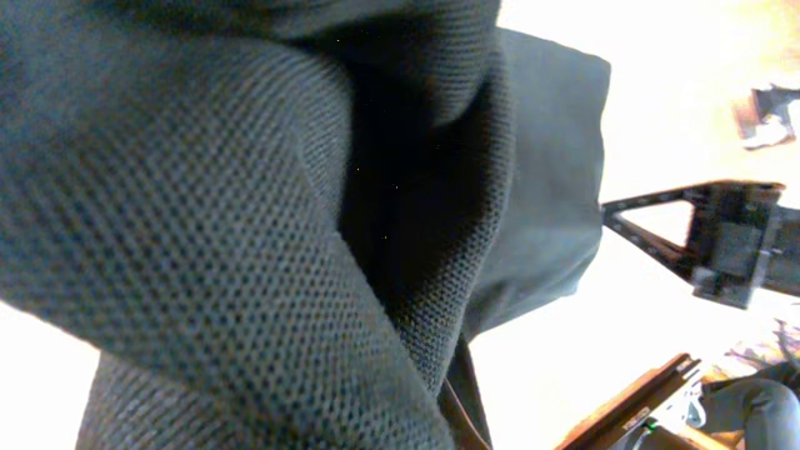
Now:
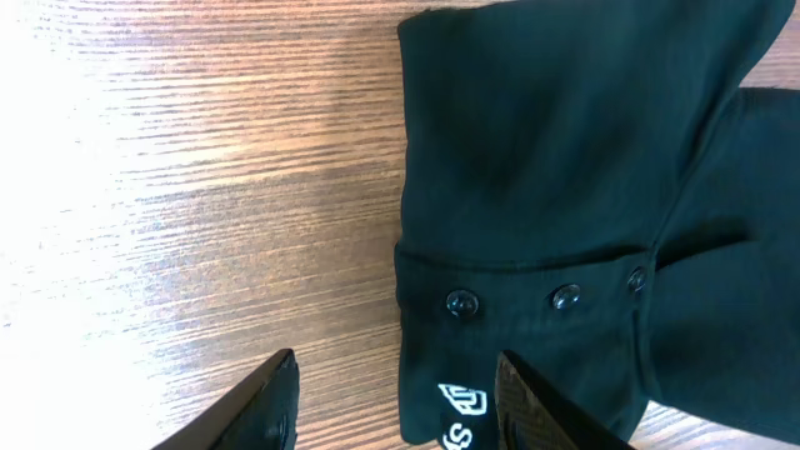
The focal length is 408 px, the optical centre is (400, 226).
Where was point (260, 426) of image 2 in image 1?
on the gripper
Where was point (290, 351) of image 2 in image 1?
on the gripper
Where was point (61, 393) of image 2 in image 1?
[55, 370]
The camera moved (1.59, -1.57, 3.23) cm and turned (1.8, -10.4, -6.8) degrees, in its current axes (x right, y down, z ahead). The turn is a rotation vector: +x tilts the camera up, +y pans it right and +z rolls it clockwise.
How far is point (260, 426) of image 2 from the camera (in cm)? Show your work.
Same point in image 1: it moves with the camera, so can't triangulate
Depth: about 7.1 cm
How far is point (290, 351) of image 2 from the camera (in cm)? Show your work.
Same point in image 1: it moves with the camera, so can't triangulate
Depth: about 9.1 cm
